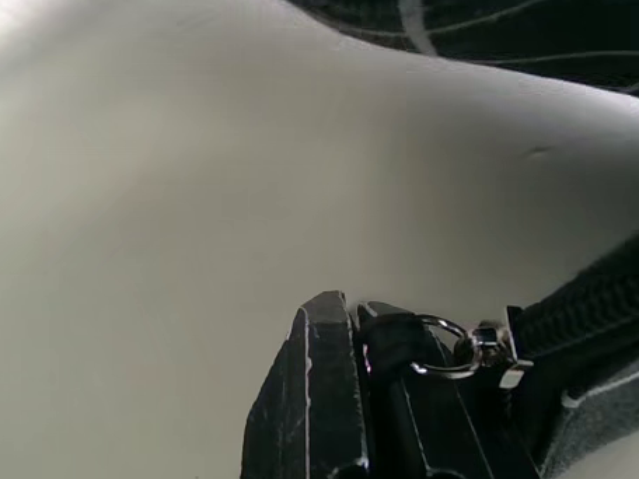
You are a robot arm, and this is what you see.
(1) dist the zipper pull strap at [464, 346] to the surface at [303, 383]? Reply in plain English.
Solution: The direct distance between the zipper pull strap at [464, 346] and the surface at [303, 383] works out to 0.022 m.
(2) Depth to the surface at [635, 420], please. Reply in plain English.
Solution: The depth at the surface at [635, 420] is 0.078 m.
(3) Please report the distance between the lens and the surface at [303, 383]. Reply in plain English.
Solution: The range from the camera to the surface at [303, 383] is 0.067 m.
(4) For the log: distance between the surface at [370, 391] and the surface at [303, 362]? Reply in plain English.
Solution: The surface at [370, 391] and the surface at [303, 362] are 0.009 m apart.
